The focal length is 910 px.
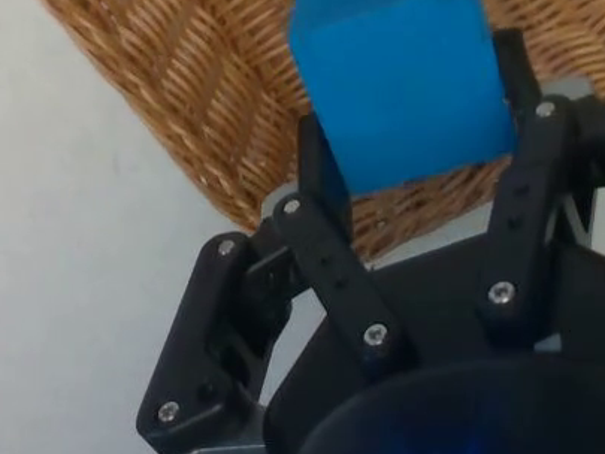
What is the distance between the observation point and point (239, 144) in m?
0.38

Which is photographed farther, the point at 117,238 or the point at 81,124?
the point at 117,238

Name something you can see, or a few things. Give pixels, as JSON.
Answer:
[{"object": "blue cube", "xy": [399, 75]}]

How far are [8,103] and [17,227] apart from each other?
73 millimetres

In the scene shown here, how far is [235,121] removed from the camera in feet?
1.25

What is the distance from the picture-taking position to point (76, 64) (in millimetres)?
421

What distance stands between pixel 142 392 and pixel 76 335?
0.171ft

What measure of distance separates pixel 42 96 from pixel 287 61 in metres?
0.12

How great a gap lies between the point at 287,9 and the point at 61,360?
0.26m

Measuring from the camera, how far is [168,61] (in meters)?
0.36

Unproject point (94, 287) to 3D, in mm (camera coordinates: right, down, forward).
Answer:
(-113, 33, 494)

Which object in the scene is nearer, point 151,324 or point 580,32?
point 580,32

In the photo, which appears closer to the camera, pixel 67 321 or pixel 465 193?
pixel 465 193

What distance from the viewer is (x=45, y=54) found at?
1.378 feet

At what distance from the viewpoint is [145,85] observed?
351 millimetres

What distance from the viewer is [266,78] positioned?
39.4 centimetres

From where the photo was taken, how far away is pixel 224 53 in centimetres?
38.4

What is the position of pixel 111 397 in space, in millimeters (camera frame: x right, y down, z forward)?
(-113, 101, 539)
